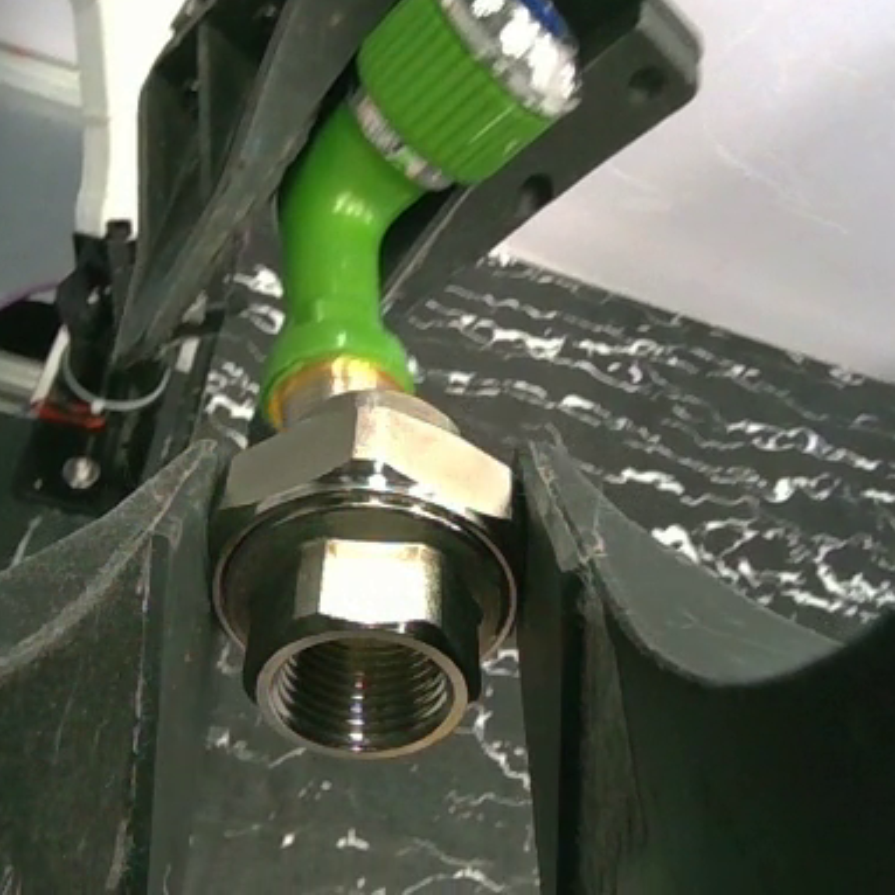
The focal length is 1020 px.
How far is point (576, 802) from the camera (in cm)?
9.5
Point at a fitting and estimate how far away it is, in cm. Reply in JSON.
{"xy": [363, 543], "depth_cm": 11.7}
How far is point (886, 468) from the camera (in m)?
0.891
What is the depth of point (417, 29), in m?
0.184
